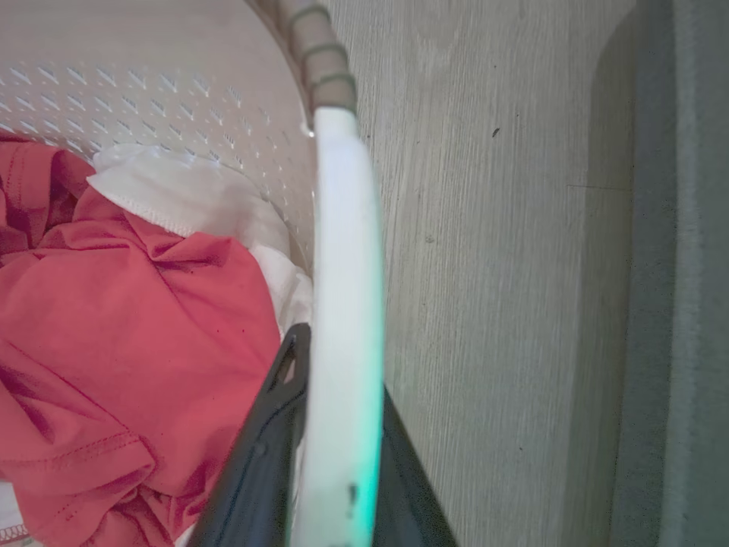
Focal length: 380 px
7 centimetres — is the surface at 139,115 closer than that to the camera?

Nope.

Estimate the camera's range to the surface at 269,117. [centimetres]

About 14.0 centimetres.

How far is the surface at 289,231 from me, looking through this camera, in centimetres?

About 19.5 centimetres.

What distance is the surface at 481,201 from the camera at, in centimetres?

About 27.5 centimetres.

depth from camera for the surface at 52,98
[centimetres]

About 14.7 centimetres.

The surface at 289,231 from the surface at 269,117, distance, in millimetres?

About 67 millimetres.

